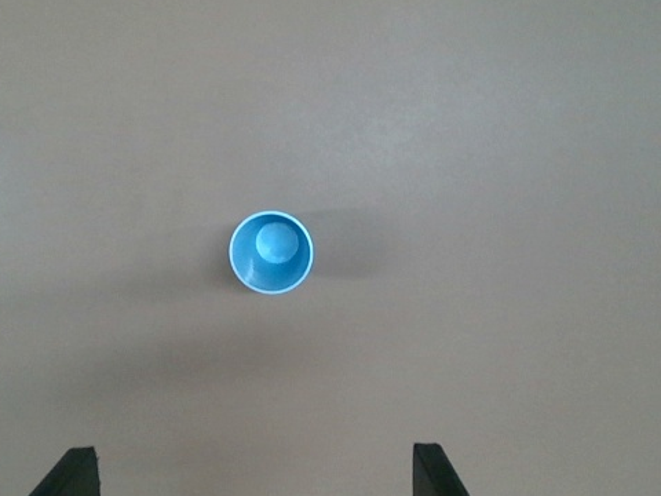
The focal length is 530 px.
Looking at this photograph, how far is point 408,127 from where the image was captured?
592 millimetres

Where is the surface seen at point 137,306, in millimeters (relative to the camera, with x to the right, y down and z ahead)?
(-226, 68, 605)

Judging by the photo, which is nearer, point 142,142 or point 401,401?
point 142,142

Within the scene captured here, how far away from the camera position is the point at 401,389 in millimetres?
624

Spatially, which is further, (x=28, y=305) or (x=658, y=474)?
(x=658, y=474)

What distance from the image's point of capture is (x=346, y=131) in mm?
591

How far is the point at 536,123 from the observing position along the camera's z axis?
596 mm

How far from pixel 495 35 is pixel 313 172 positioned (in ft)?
0.794

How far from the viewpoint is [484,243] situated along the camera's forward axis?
0.609 metres

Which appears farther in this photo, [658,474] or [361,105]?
[658,474]

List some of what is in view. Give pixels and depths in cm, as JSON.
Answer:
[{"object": "cup", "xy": [270, 251], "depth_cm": 59.9}]

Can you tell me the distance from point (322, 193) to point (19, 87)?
0.361m

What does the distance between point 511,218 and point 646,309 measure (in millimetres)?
187

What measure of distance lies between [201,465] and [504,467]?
36.1 cm

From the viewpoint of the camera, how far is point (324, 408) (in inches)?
24.57

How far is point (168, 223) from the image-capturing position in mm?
596

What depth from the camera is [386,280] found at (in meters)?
0.610

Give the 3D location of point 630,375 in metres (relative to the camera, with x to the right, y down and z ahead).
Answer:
(0.342, 0.147, 0.630)
